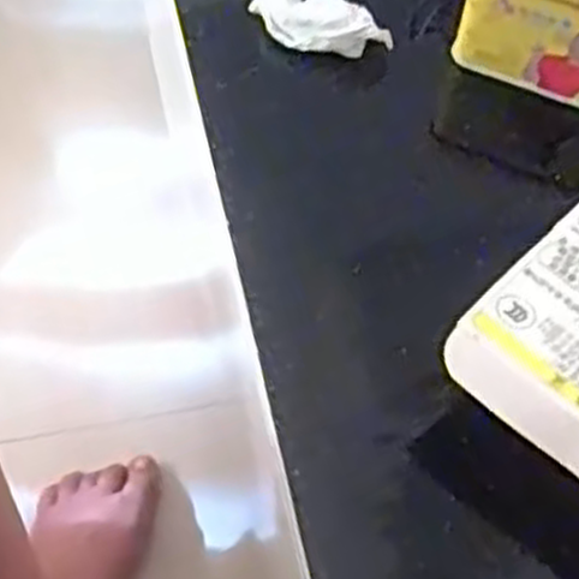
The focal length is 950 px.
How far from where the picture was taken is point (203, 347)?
780 millimetres

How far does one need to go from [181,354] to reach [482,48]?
38.8cm

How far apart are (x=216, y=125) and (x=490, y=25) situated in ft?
0.46

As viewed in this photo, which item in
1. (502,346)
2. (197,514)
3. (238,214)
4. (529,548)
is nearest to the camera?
(502,346)

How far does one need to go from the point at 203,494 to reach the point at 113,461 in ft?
0.25

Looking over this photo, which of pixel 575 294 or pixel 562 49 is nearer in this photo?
pixel 575 294

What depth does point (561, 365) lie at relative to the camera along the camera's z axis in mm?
345

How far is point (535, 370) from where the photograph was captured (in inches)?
13.50

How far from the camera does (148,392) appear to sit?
0.77m

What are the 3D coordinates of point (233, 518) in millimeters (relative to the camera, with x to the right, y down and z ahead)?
(-43, 173, 721)

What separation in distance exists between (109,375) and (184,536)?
146 mm

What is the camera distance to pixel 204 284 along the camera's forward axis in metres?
0.79

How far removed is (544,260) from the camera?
1.198 ft

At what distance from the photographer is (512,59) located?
1.579ft

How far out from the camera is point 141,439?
747 mm

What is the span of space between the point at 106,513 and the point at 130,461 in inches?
1.71

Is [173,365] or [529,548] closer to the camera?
[529,548]

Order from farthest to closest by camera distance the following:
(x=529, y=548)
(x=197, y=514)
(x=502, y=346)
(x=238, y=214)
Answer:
(x=197, y=514), (x=238, y=214), (x=529, y=548), (x=502, y=346)

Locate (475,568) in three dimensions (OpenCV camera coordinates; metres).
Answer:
(0.072, 0.110, 0.385)

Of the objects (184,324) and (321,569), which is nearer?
(321,569)

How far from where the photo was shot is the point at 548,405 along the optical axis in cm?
34.2

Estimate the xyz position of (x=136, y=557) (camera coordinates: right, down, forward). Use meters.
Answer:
(-0.116, 0.204, 0.715)

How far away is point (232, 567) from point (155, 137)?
407 mm
